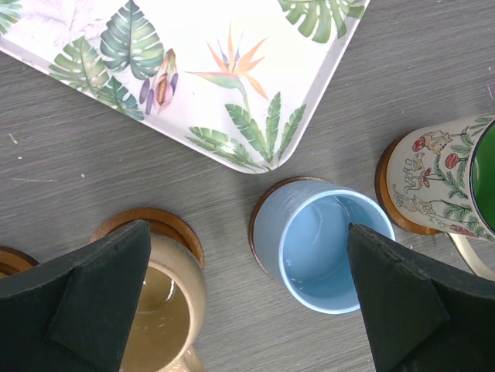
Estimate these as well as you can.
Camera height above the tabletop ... 32.4cm
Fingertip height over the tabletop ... 17.6cm
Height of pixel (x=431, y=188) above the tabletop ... 8.2cm
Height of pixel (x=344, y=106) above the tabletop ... 0.0cm
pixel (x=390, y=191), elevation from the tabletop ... 1.7cm
